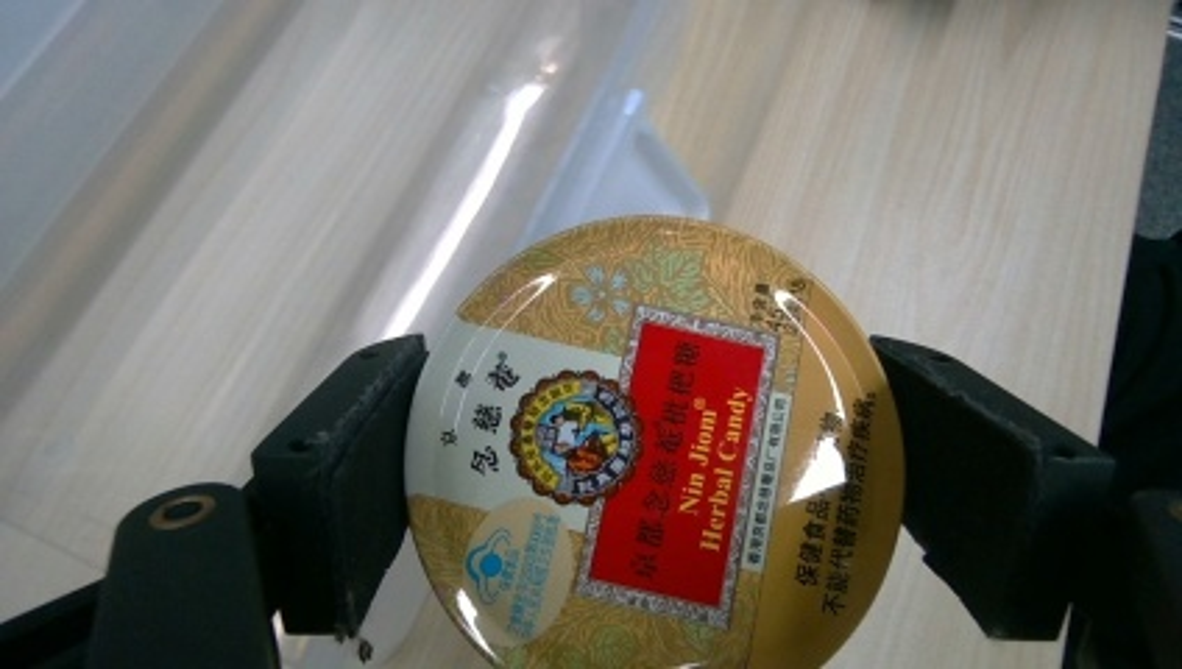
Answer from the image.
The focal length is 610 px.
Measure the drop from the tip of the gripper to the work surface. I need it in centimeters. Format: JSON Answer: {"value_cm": 11.8}
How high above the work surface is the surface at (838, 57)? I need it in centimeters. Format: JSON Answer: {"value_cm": 0.0}
